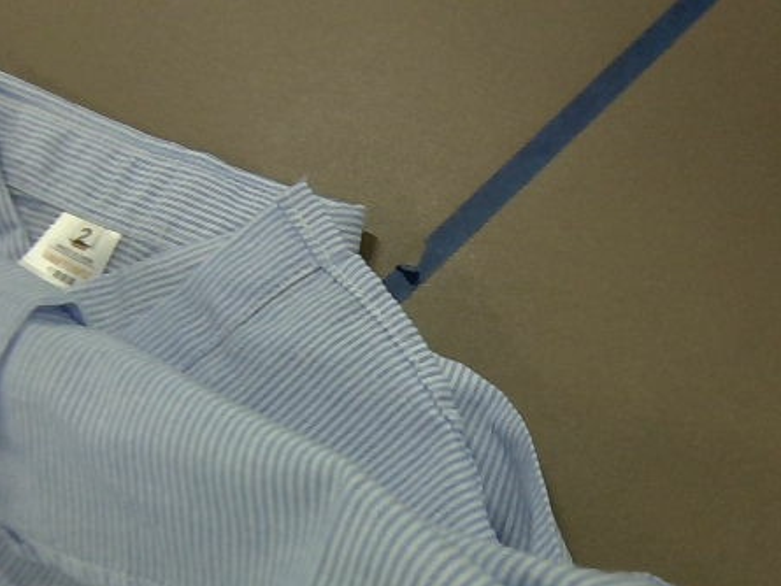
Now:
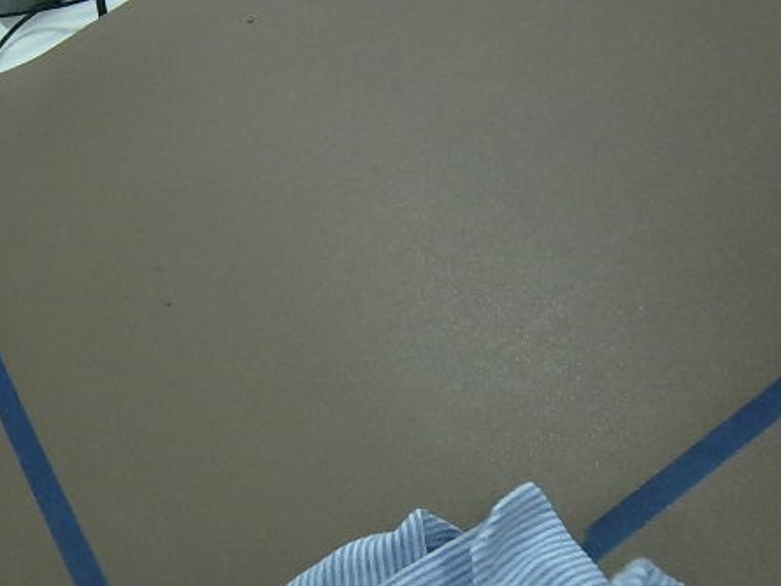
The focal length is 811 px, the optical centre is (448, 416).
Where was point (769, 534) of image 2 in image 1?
[598, 219]
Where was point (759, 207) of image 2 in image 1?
out of view
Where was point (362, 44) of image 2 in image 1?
out of view
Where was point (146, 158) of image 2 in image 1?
out of view
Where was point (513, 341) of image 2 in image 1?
[335, 77]
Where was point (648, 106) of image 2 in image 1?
out of view
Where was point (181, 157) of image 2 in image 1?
out of view
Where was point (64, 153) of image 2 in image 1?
out of view
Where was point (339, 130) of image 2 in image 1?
out of view
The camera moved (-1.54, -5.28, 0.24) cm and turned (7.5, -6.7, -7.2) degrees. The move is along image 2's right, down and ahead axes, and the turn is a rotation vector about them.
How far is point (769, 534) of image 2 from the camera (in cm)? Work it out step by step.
Same point in image 1: (598, 219)
Lens distortion: small
Without the rotation = (598, 219) rotated by (-7.5, 6.7, 7.2) degrees = (712, 351)
Disparity in y = 351 − 534 = -183 px
Pixels from centre = 351 − 416 = -65 px
Depth = (focal length × move down − pixels from centre × move ahead) / disparity = (811 × (-5.28) − (-65) × 0.24) / (-183) = (-4282.08 − (-15.6)) / (-183) = -4266.48 / (-183) = 23.3 cm
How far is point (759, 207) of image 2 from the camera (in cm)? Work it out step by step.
Same point in image 1: out of view, so can't triangulate
Depth by eye ≈ 28.8 cm
